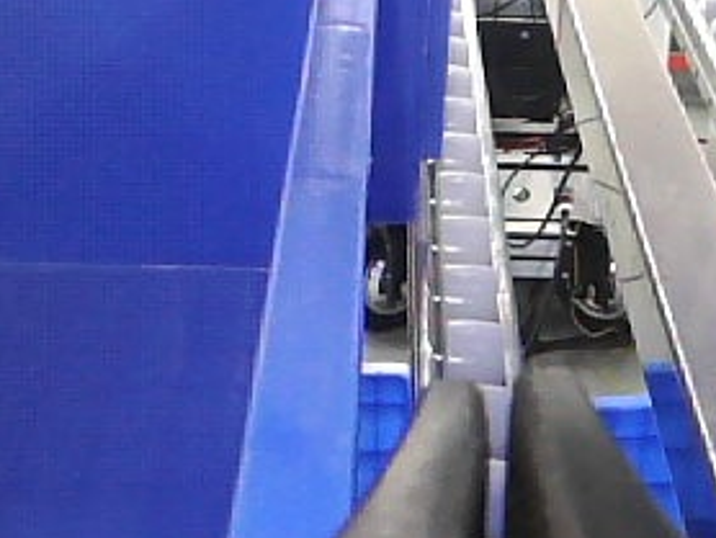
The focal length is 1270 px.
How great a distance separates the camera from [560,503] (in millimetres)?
92

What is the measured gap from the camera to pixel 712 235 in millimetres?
441

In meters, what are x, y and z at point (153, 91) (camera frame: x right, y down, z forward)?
(-0.070, -0.062, 0.445)

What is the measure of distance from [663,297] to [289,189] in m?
0.207

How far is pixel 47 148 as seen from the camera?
45.9 centimetres

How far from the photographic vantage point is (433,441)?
102 millimetres

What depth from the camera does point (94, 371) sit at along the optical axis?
0.437 metres

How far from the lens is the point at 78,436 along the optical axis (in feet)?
1.354

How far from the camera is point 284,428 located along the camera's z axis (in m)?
0.179

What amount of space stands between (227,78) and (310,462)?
28.4 cm

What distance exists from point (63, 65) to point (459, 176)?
0.626 feet

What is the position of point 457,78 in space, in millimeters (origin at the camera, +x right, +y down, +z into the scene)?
(50, -97, 643)

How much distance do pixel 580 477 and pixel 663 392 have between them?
1.002 feet

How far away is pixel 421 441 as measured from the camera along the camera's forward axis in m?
0.103

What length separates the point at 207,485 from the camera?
39.4 centimetres

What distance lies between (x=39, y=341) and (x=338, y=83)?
219 millimetres

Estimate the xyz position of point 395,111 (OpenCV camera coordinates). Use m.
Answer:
(0.014, -0.062, 0.496)

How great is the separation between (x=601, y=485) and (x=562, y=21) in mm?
591
